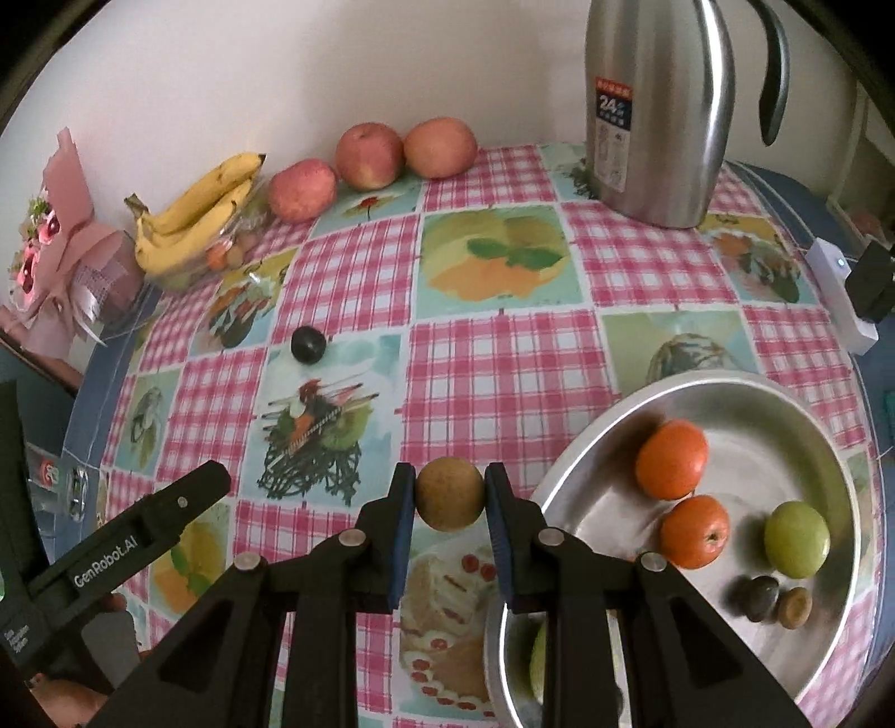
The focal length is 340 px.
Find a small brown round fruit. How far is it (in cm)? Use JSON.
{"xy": [448, 484], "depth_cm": 10.9}
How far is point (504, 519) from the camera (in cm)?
8.5
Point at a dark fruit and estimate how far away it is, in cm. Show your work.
Location: (309, 345)
Opposite edges: (301, 363), (313, 327)
Apparent span = sqrt((313 - 301)^2 + (363 - 327)^2) = 38 px
True span ≈ 2.6 cm
Depth = focal length * true span / apparent span = 340 * 2.6 / 38 = 23.3 cm
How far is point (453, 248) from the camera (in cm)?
25.1
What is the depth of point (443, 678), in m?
0.13
